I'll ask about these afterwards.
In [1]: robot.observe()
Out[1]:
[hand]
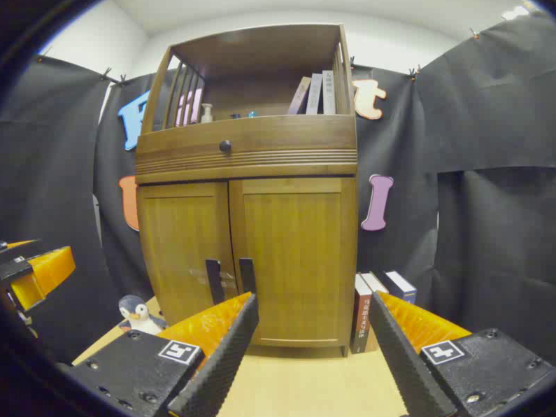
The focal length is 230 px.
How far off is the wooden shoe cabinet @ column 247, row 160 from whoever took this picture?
17.6 inches.
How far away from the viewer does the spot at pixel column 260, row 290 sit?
19.3 inches.
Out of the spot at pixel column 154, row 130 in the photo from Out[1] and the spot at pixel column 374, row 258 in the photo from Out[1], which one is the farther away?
The spot at pixel column 374, row 258 in the photo from Out[1].
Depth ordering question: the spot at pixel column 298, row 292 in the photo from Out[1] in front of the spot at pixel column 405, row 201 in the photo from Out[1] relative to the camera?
Yes.
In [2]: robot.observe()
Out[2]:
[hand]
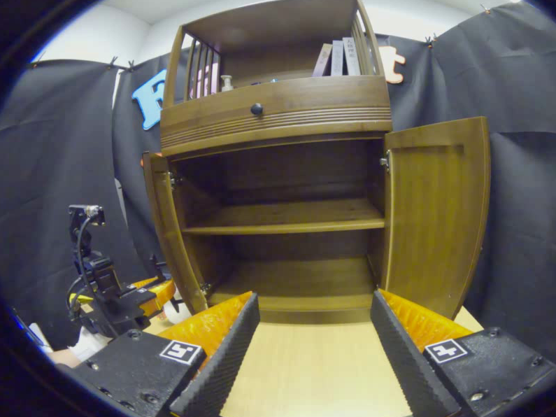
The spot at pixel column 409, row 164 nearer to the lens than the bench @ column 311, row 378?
Yes.
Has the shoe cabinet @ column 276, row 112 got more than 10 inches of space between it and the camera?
Yes.
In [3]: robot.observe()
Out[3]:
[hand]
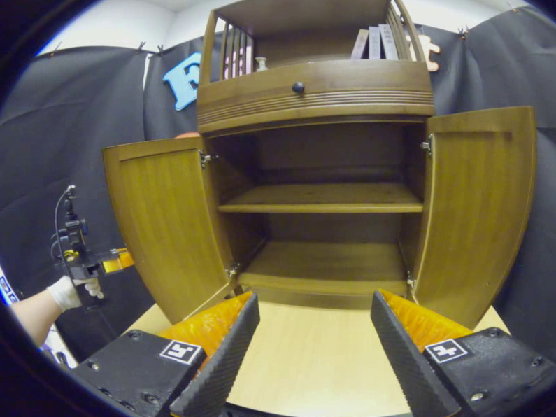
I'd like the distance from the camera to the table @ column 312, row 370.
15.5 inches.
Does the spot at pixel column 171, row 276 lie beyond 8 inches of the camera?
Yes.
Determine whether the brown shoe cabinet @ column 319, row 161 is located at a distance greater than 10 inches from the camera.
Yes.
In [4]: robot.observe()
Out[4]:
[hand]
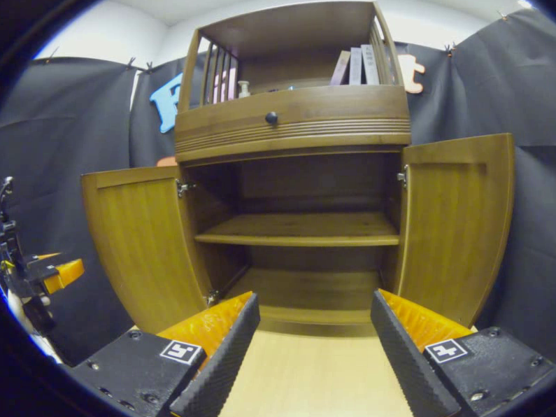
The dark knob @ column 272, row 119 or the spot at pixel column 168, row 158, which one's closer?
The dark knob @ column 272, row 119.
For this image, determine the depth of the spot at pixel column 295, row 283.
29.4 inches.
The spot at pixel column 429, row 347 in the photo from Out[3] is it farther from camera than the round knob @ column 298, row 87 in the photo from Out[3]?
No.
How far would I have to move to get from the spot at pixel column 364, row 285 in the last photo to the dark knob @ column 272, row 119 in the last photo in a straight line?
25.0 inches.
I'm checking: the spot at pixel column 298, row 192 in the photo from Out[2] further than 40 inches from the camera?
No.
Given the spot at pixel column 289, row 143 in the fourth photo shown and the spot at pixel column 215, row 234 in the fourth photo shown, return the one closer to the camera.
The spot at pixel column 289, row 143 in the fourth photo shown.
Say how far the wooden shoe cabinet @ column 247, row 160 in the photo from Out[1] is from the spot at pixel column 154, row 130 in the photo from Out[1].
25.9 inches.
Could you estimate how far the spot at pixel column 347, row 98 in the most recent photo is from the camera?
14.6 inches.
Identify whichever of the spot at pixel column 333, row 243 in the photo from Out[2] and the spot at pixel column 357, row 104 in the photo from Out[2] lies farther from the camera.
The spot at pixel column 333, row 243 in the photo from Out[2].
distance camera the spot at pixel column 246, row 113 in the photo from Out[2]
16.8 inches.
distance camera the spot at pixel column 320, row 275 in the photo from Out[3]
25.4 inches.
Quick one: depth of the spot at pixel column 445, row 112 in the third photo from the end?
32.3 inches.
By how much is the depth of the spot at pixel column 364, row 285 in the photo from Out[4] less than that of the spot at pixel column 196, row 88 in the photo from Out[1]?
4.2 inches.
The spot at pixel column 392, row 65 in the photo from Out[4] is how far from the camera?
13.7 inches.
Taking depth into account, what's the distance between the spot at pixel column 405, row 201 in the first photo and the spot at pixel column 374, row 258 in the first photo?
14.9 inches.
